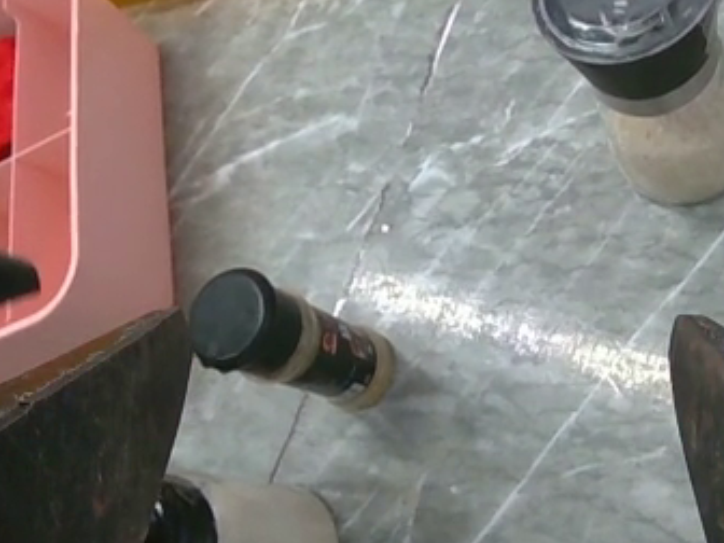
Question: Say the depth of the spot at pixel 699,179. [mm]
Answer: Somewhere near 342 millimeters.

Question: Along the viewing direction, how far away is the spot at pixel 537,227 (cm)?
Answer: It's 40 centimeters away.

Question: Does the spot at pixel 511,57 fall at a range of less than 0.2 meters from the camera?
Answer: No.

